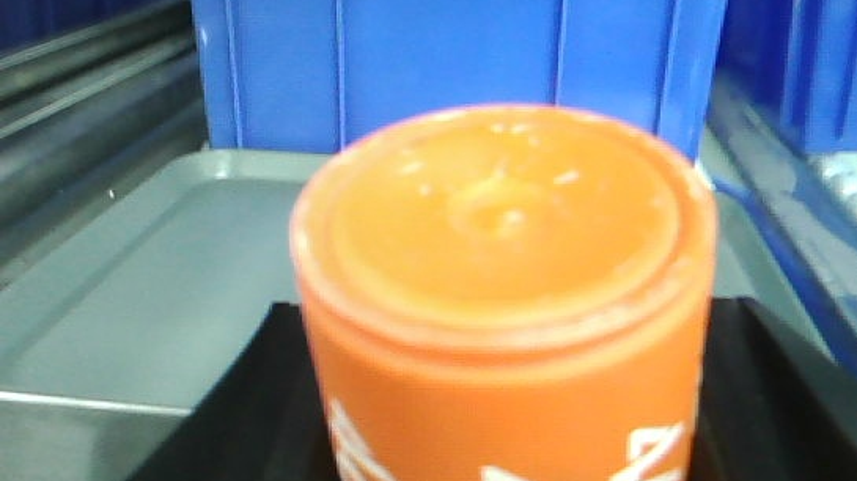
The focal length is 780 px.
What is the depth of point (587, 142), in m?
0.09
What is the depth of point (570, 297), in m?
0.07
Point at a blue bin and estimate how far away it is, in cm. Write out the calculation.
Location: (357, 11)
Opposite edges: (198, 19), (721, 24)
Apparent size = sqrt((721 - 198)^2 + (24 - 19)^2) = 523 px
True size: about 32.5 cm
Depth = focal length * true size / apparent size = 780 * 32.5 / 523 = 48.5 cm
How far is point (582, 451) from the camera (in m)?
0.07
